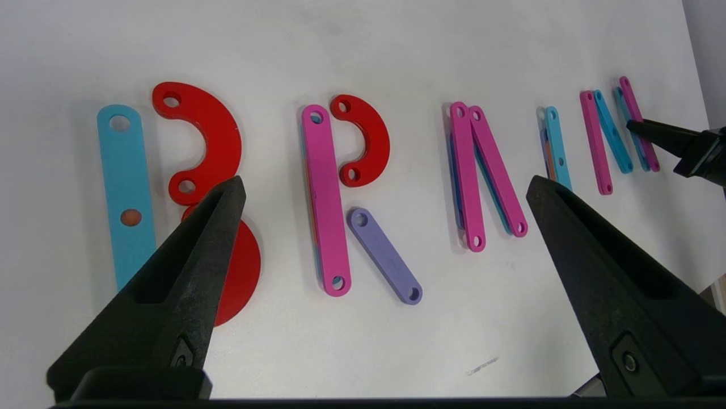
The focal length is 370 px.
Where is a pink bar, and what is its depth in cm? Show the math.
Pixel: (329, 226)
Opposite edges: (314, 105), (336, 296)
Size in the image = sqrt((336 - 314)^2 + (296 - 105)^2) = 192 px
Physical size: about 13.0 cm
Depth = focal length * physical size / size in the image = 370 * 13.0 / 192 = 25.1 cm
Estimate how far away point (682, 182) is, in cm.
54.9
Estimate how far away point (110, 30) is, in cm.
20.7
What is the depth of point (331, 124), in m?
0.269
